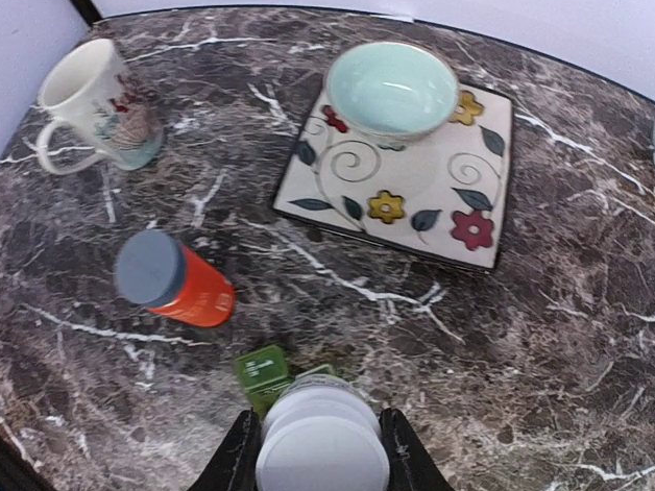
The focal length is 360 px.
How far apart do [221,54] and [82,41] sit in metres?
0.375

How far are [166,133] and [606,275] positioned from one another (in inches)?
20.09

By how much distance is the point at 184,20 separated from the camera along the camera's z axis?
47.1cm

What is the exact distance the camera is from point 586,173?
1.046 ft

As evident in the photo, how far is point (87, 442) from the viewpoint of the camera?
27.1 centimetres

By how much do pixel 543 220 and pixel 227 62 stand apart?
1.382 feet

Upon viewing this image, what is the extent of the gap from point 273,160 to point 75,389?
1.068 ft

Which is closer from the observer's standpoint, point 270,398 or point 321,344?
point 270,398

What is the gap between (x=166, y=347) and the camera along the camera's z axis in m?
0.301

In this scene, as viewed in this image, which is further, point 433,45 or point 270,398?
point 433,45

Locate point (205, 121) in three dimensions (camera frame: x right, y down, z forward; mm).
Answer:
(-142, -145, 385)

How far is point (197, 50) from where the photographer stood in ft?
1.430

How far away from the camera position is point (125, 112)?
30.1cm

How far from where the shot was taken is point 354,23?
0.421 meters

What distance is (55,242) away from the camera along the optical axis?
0.354 m

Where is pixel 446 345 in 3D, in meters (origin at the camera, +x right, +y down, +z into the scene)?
(0.100, 0.083, 0.280)

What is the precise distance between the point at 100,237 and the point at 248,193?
0.183m

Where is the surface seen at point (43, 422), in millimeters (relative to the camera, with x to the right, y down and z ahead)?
(-320, 201, 279)

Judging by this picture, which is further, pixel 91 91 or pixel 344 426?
pixel 91 91

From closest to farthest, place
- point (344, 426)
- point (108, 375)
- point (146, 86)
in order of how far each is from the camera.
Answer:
point (344, 426) < point (108, 375) < point (146, 86)

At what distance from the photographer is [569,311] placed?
10.86 inches

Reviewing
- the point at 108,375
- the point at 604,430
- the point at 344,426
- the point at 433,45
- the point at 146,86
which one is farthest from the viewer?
the point at 146,86

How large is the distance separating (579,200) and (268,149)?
1.096 feet
